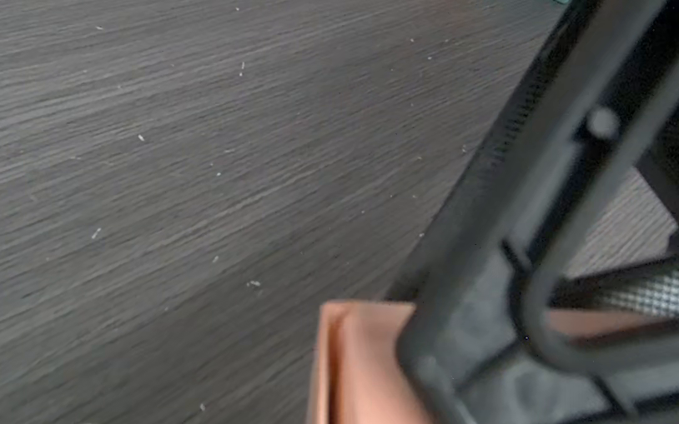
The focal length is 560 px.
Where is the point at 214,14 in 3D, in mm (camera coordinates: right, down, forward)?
(-60, -89, 261)

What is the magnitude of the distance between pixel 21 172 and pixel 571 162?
0.598ft

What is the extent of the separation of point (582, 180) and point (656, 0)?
0.02 m

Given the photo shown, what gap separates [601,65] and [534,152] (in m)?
0.01

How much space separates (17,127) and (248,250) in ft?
0.31

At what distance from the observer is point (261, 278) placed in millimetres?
187

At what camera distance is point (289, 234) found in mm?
200

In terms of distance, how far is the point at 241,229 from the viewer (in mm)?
196

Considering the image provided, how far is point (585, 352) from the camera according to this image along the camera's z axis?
58 mm

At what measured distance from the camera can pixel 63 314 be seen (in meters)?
0.16

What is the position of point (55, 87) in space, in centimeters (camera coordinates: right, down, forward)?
(-11.0, -4.5, 20.9)

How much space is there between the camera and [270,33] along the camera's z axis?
26.4cm

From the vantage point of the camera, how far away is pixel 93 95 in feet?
0.69

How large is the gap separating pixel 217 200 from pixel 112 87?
2.60 inches

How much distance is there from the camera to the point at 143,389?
0.16 m

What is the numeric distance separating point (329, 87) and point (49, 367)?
0.16 meters

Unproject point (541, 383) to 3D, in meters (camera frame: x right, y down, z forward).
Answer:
(0.020, 0.016, 0.060)

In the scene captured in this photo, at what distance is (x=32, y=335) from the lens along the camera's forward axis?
156 millimetres
